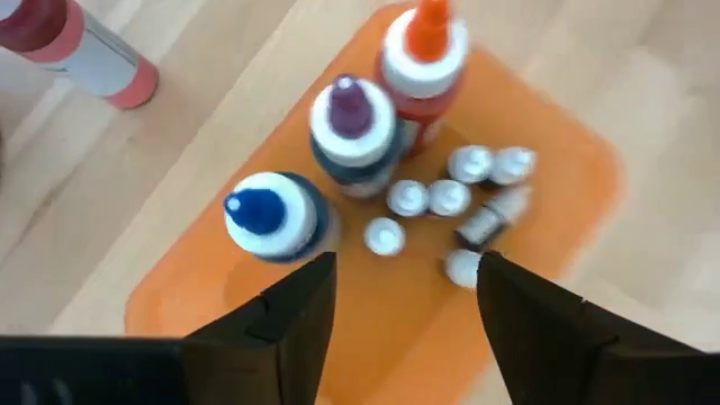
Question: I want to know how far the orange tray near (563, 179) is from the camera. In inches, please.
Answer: 8.5

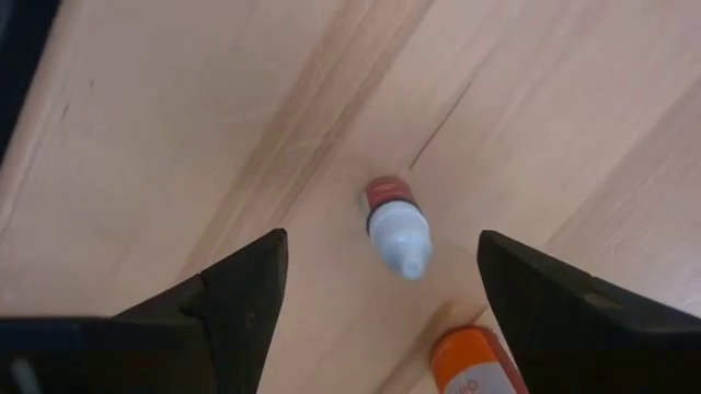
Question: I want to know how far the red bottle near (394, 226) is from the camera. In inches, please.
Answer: 4.2

